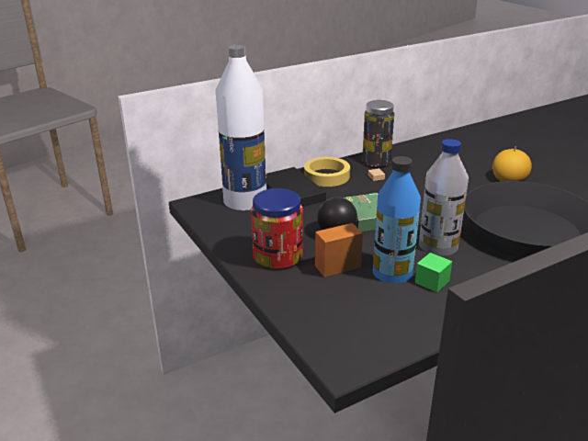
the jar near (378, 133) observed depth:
1338mm.
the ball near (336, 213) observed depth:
1087mm.
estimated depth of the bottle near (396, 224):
952mm.
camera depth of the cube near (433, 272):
972mm.
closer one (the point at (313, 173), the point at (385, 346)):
The point at (385, 346).
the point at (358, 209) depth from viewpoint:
1165mm.
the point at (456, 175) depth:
1007mm.
